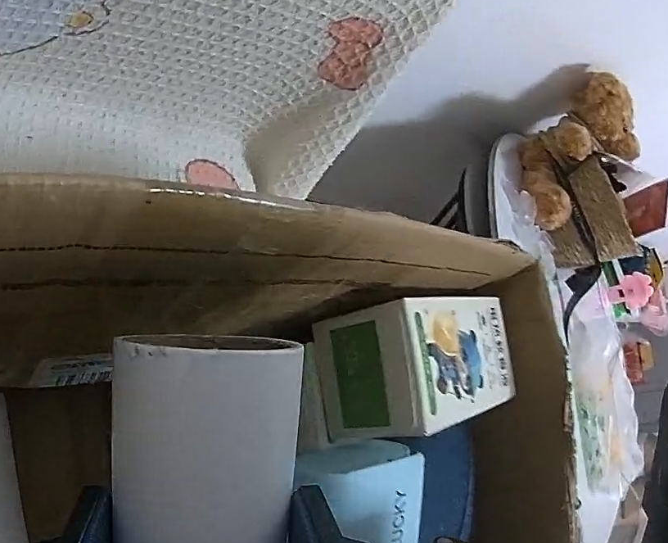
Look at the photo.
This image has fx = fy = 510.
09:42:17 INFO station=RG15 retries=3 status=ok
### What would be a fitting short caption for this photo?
Looking into a box of odds and ends

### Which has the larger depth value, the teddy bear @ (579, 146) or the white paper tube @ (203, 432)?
the teddy bear

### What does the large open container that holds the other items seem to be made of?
It seems to be made of brown corrugated cardboard.

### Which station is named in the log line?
RG15

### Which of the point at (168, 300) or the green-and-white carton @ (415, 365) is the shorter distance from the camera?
the point at (168, 300)

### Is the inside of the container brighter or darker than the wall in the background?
The inside of the container is darker than the wall.

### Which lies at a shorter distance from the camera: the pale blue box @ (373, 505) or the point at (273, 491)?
the point at (273, 491)

